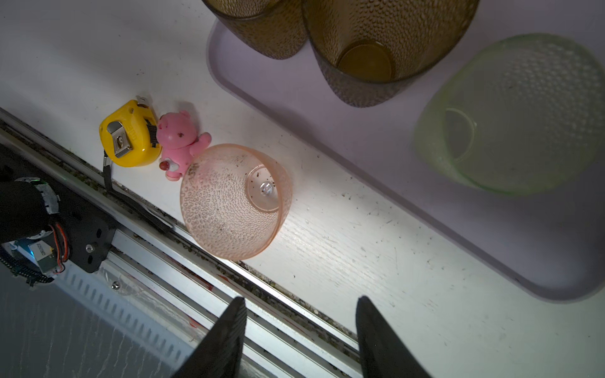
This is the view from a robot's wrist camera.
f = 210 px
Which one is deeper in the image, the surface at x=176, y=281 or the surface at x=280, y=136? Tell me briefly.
The surface at x=176, y=281 sits farther back.
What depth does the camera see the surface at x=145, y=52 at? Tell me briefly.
That's 226 millimetres.
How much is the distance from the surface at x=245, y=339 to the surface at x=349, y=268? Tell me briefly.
About 144 millimetres, straight-line.
